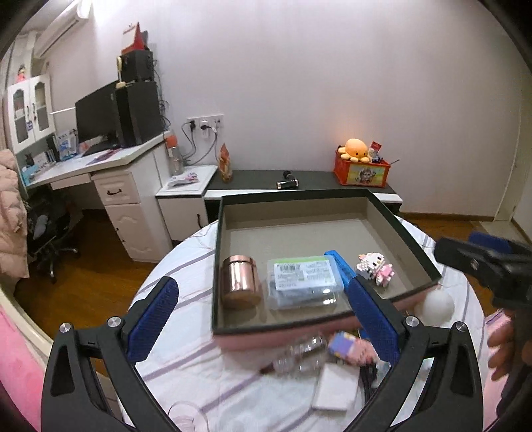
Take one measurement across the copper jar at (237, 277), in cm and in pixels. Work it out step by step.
Physical size ≈ 6.6 cm
Opposite edges: (233, 255), (243, 310)
Size in pixels = √((243 - 233)² + (310 - 255)²) = 56 px
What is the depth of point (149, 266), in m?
1.20
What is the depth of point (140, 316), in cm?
6.9
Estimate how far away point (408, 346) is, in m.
0.05
